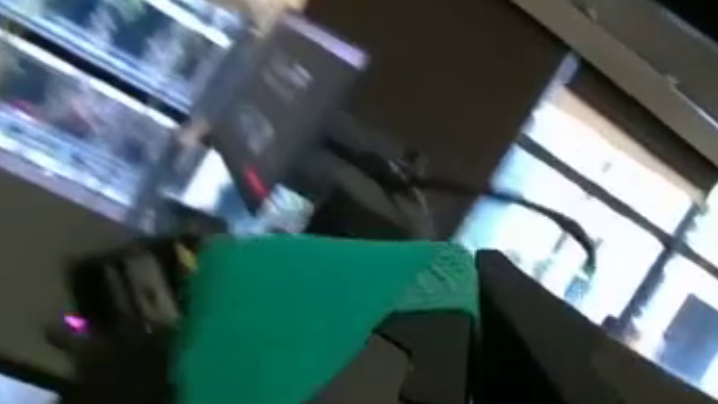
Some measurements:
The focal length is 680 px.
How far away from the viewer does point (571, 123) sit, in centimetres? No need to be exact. 367 centimetres.
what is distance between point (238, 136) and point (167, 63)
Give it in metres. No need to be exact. I get 2.03 metres.
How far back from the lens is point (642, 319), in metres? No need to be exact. Close to 4.03 metres.
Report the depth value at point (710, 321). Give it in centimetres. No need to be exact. 410 centimetres.
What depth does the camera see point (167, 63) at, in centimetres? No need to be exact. It's about 309 centimetres away.
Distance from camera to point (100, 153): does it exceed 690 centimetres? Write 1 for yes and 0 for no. 0
